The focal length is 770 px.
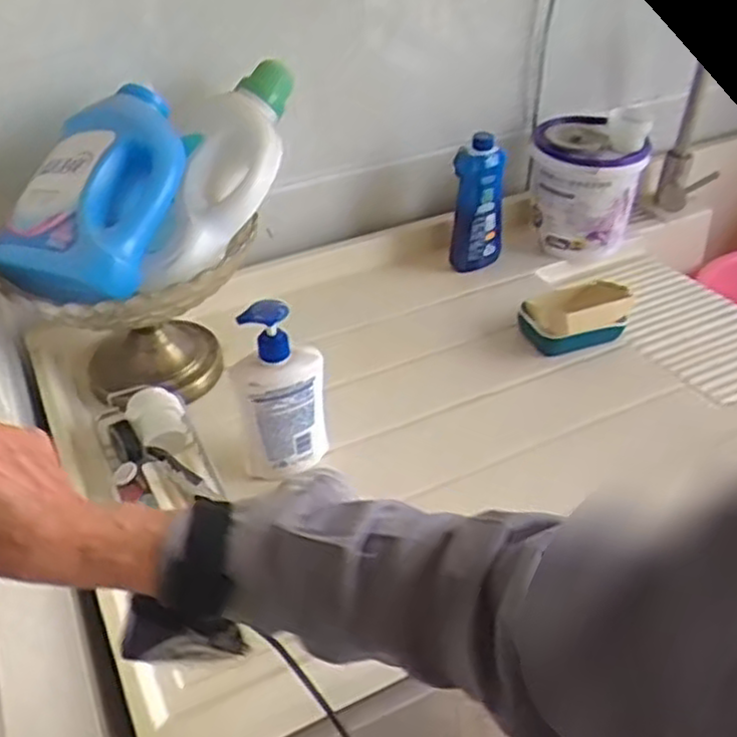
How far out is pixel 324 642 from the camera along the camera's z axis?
0.445 meters

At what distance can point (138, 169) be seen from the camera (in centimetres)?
75.4

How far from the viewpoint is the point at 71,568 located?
1.394ft

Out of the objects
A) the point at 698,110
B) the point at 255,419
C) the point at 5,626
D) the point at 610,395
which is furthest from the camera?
the point at 698,110

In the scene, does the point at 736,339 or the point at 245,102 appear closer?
the point at 245,102

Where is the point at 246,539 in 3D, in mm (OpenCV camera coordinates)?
(-69, 97, 436)

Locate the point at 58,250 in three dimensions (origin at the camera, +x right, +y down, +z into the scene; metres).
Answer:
(-0.282, -0.108, 0.704)

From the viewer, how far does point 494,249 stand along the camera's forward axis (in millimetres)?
1137

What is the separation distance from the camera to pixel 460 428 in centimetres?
88.2

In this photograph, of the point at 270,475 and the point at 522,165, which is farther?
the point at 522,165

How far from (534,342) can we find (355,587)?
601 millimetres

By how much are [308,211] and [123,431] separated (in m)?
0.483

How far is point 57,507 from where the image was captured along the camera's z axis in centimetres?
43.2

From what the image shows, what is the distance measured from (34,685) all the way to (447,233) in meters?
0.841

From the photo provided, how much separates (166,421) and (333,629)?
43.4 cm

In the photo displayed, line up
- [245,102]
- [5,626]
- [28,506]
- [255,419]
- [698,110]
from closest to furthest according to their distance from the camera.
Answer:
[28,506] < [5,626] < [255,419] < [245,102] < [698,110]

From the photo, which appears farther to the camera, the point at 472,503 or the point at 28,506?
the point at 472,503

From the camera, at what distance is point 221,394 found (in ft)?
3.004

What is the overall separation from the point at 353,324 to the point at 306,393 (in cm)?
32.4

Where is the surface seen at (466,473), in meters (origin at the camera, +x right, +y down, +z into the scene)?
(0.108, 0.115, 0.849)

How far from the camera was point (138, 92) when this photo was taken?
2.597 ft

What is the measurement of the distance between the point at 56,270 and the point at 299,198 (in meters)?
0.471

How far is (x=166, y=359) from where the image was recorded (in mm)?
910
